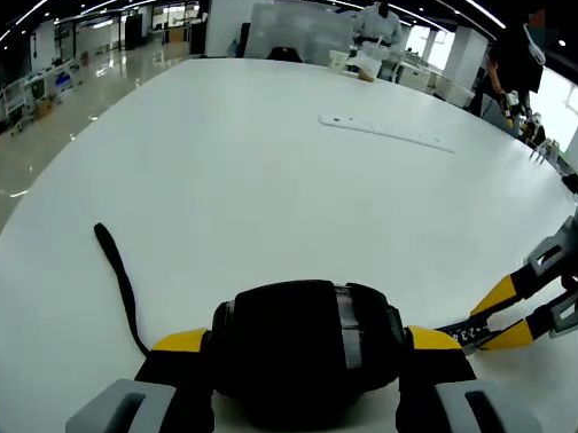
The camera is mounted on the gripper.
Q: Between point (x=343, y=244) and the black tape-measure case located at (x=305, y=341), which is nearer the lens?
A: The black tape-measure case located at (x=305, y=341) sits closer.
Q: does the camera sit more than 58 centimeters from point (x=265, y=163)
(Y/N)
A: N
Q: is point (x=264, y=262) nearer to camera compared to point (x=313, y=40)
(Y/N)
A: Y
Q: ok so point (x=188, y=173) and point (x=411, y=339), which one is further away from the camera in this shot
A: Farther: point (x=188, y=173)
Q: Estimate how far from the lens point (x=509, y=288) is.
A: The depth is 12.9 centimeters.
Q: I need the actual distance from point (x=313, y=40) to point (x=265, y=163), not the on-screen one.
A: Best guess: 91.5 centimeters.
